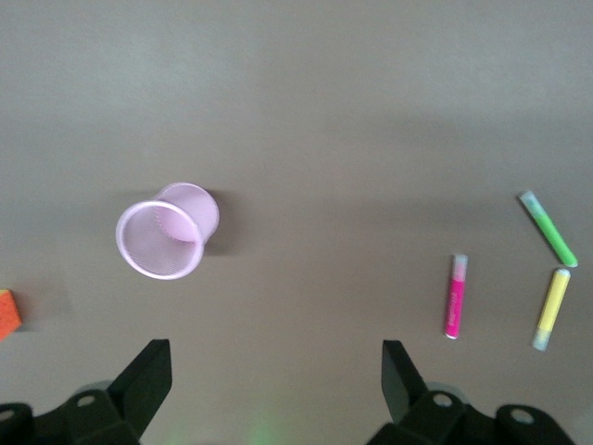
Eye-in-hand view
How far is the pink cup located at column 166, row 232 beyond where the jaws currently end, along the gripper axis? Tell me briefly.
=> Approximately 31.0 cm.
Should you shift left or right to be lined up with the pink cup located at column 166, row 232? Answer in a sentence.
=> Pretty sure it's left.
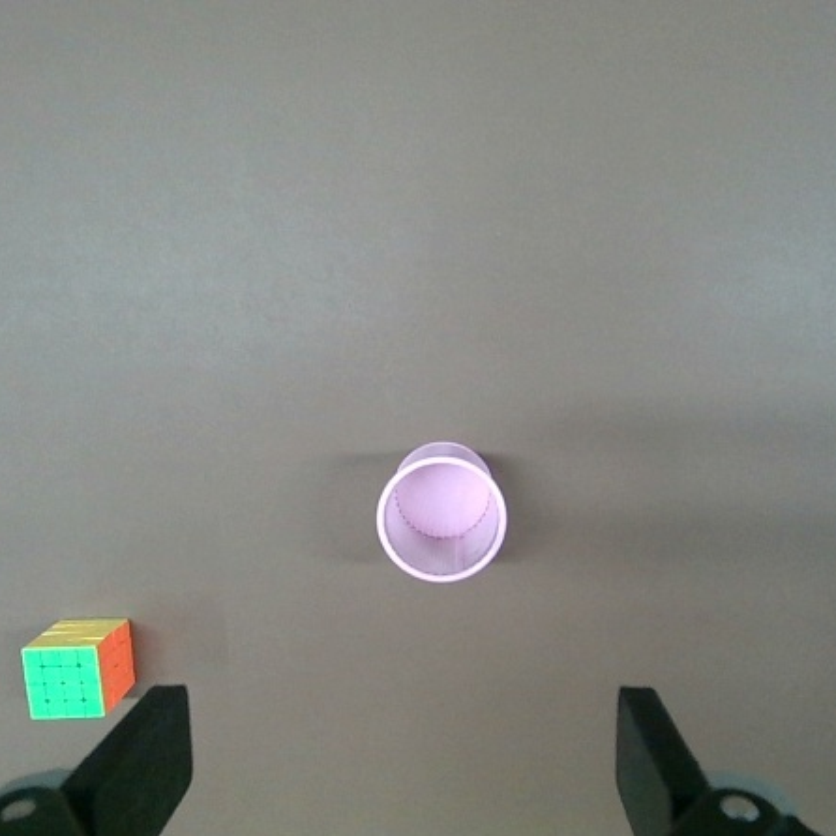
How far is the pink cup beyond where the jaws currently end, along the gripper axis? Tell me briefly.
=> Approximately 42.9 cm.
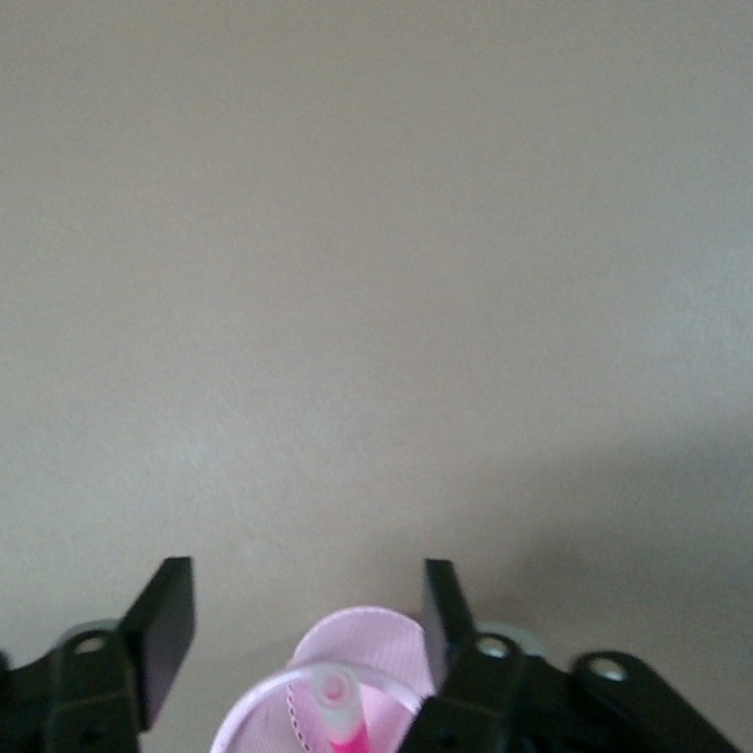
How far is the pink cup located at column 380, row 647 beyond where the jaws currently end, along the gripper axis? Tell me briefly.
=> Approximately 8.8 cm.
